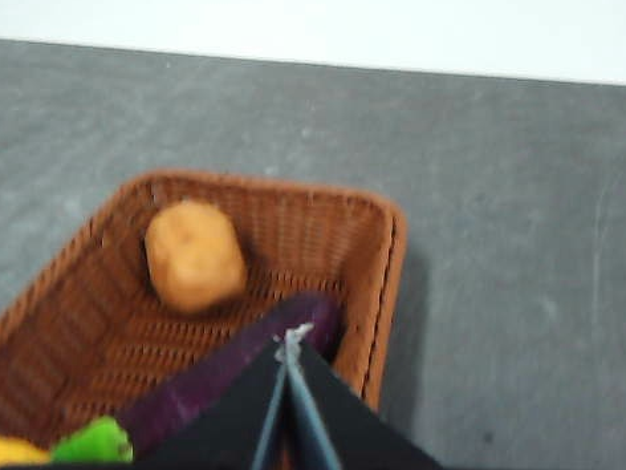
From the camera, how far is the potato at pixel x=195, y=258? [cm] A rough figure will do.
34
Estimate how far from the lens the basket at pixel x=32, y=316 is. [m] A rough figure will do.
0.31
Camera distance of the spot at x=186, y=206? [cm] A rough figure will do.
37
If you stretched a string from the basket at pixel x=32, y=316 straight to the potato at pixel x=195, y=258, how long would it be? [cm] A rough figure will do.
9
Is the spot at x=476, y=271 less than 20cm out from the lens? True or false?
False
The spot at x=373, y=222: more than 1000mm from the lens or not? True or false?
False
